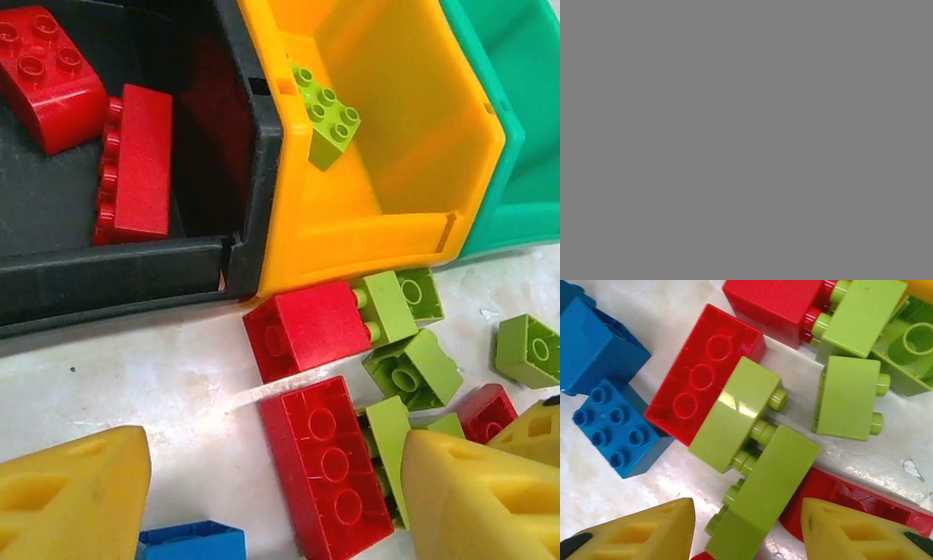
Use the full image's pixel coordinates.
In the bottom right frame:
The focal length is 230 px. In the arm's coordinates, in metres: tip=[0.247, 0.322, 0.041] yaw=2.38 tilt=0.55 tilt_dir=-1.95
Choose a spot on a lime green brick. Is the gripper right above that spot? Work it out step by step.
Lime green brick: at (764, 484)
Going straight down, the gripper lands at: (749, 507)
Error right in the picture ≈ 0.007 m
Error up in the picture ≈ 0.010 m
Picture right, in the arm's axes = (cos(yaw), sin(yaw)) = (cos(2.38), sin(2.38)) = (-0.724, 0.690)
Picture up, in the arm's axes = (-sin(yaw), cos(yaw)) = (-0.690, -0.724)
Move = error right × picture right + error up × picture up = 0.007 × (-0.724, 0.690) + 0.010 × (-0.690, -0.724) = (-0.012, -0.002) m
Goal = tip + move = (0.247, 0.322) + (-0.012, -0.002) = (0.235, 0.320) m
Distance to move = √((-0.012)² + (-0.002)²) = 0.012 m
Lined up (within 0.02 m)? 0.012 < 0.02, so yes
